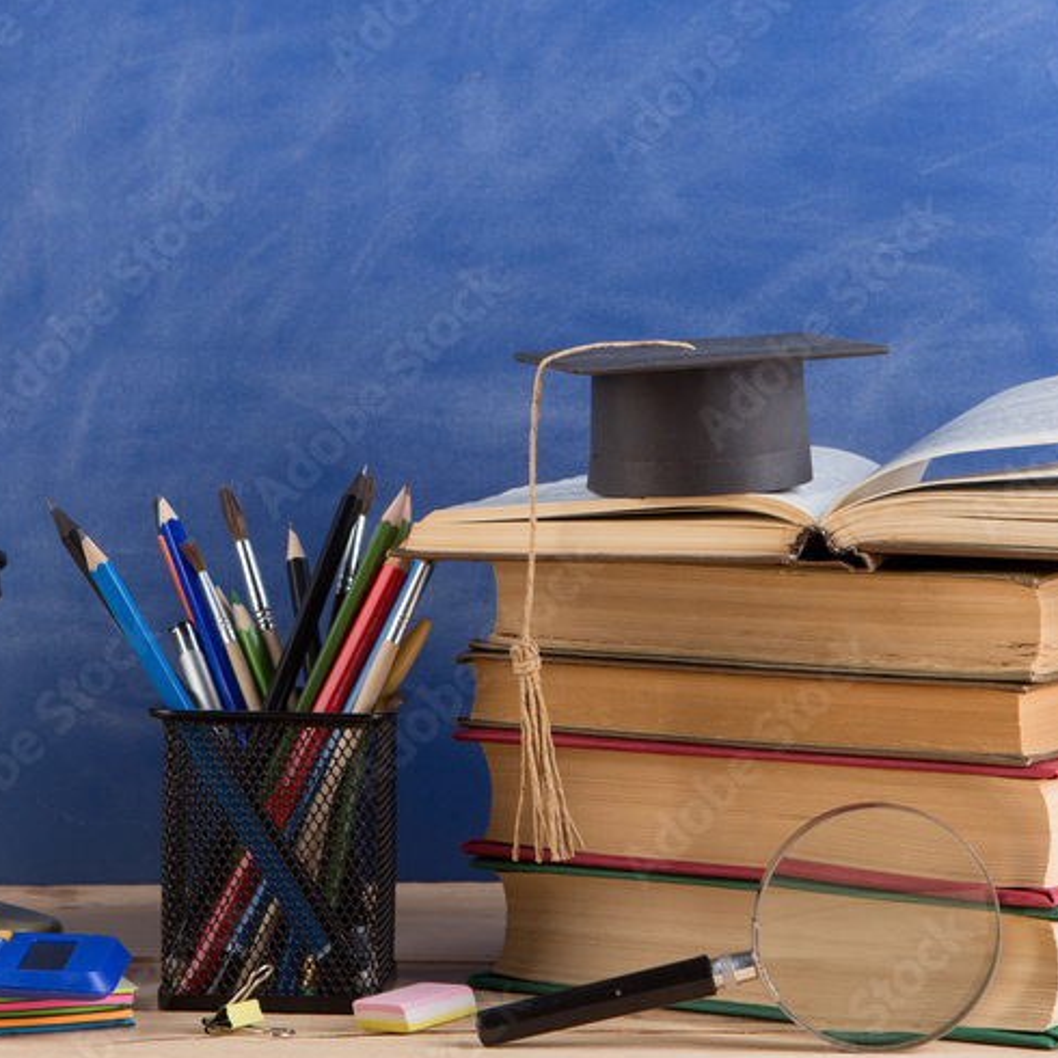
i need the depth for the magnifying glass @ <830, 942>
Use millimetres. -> 768 millimetres
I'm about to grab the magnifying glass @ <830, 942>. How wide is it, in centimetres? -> 7.1 centimetres
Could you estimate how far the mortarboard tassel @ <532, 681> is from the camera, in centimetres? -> 81.6 centimetres
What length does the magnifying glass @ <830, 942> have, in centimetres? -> 16.6 centimetres
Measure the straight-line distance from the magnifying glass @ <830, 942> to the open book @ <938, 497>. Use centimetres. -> 14.3 centimetres
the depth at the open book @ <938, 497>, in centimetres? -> 76.7 centimetres
